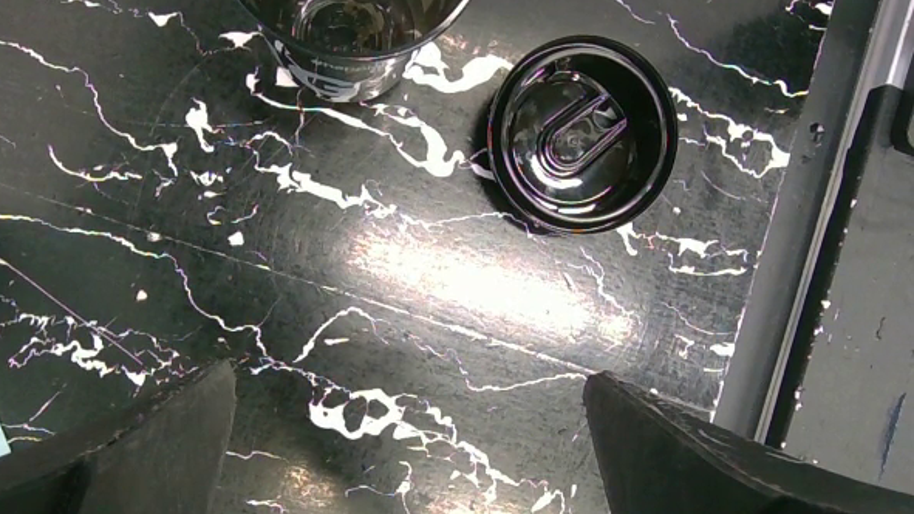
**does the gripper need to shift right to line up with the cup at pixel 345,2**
No.

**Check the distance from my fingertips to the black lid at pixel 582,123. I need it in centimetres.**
Roughly 19.5 centimetres.

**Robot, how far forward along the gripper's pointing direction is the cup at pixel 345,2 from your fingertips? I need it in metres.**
Roughly 0.206 metres.

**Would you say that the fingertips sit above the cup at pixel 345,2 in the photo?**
No.

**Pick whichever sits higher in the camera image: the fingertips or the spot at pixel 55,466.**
The fingertips.

